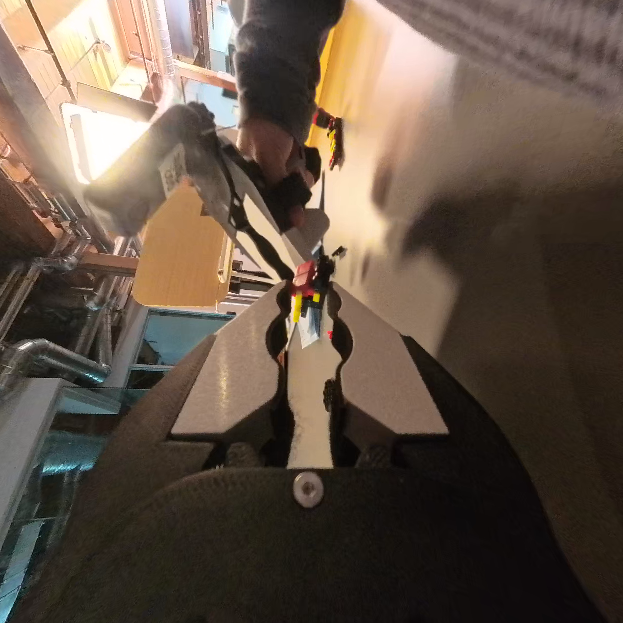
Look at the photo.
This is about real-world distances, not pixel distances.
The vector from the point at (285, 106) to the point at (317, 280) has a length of 6.5 inches.
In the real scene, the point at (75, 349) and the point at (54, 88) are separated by 111.2 inches, point to point.
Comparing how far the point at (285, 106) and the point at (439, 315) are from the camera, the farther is the point at (285, 106).
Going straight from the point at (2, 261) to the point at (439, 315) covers 150.6 inches.
